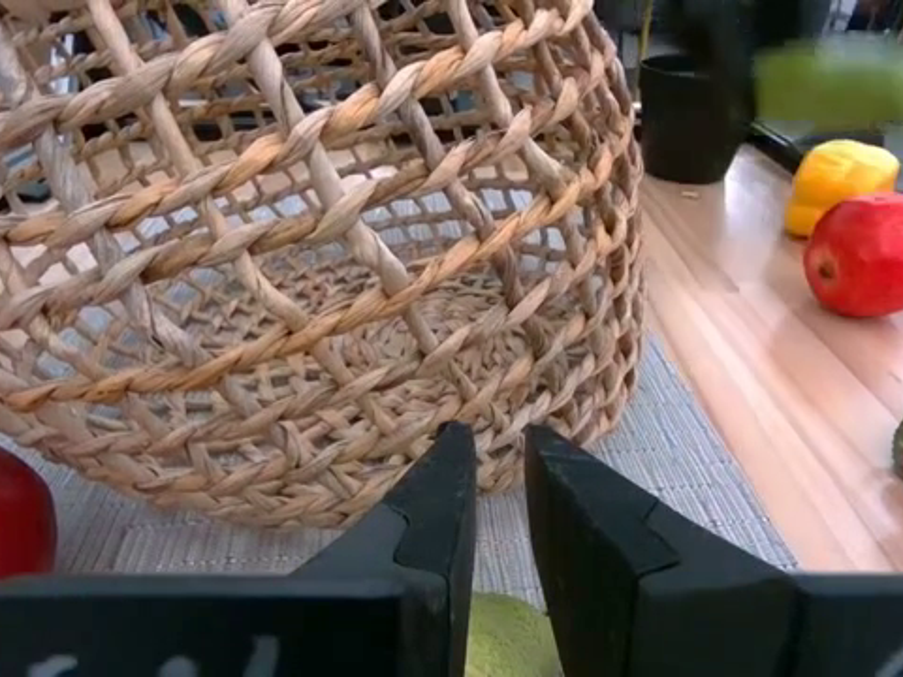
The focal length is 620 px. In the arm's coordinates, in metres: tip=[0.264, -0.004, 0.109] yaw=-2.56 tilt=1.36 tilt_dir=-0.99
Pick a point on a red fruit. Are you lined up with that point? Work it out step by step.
Red fruit: pixel (877, 252)
Going straight down, the gripper lands: below the image
Offset right in the image: about 0.238 m
Offset up in the image: about 0.241 m
Image right, in the arm's axes = (cos(yaw), sin(yaw)) = (cos(-2.56), sin(-2.56)) = (-0.836, -0.549)
Image up, in the arm's axes = (-sin(yaw), cos(yaw)) = (0.549, -0.836)
Move = offset right * image right + offset up * image up = 0.238 * (-0.836, -0.549) + 0.241 * (0.549, -0.836) = (-0.067, -0.332) m
New position = tip + move = (0.264, -0.004) + (-0.067, -0.332) = (0.197, -0.336) m
Distance to move = sqrt((-0.067)^2 + (-0.332)^2) = 0.339 m
Lined up (within 0.02 m)? 0.339 >= 0.02, so no
